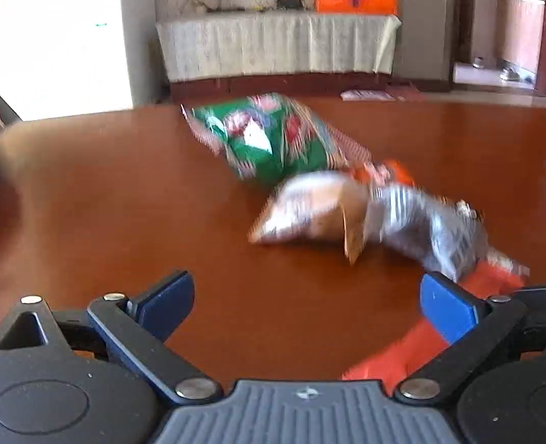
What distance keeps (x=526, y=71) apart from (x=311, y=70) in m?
2.24

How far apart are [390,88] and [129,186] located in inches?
78.44

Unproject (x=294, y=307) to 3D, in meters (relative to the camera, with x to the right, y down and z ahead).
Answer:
(0.012, 0.049, 0.215)

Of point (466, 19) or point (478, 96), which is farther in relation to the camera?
point (466, 19)

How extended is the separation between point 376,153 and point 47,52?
1855 millimetres

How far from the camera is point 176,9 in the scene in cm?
196.4

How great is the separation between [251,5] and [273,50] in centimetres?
49.4

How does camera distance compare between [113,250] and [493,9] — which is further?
[493,9]

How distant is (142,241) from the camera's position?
274 millimetres

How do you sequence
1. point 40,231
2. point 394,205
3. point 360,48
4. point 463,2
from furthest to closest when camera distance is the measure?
point 463,2
point 360,48
point 40,231
point 394,205

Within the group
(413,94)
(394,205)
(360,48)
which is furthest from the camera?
(413,94)

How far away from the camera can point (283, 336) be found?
0.649ft

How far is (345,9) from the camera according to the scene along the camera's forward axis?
1604mm

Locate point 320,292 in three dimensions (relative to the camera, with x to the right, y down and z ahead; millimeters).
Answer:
(28, 42, 223)

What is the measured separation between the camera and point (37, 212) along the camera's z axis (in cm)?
31.4

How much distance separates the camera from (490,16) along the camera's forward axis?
2.89 meters

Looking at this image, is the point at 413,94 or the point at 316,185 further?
the point at 413,94

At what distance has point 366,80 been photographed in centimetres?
179.3

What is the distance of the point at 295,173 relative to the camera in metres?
0.31

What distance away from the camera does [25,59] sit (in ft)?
4.99

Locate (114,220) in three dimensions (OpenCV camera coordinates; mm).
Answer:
(-133, 1, 298)

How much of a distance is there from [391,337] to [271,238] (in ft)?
0.35

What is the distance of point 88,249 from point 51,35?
1.78m
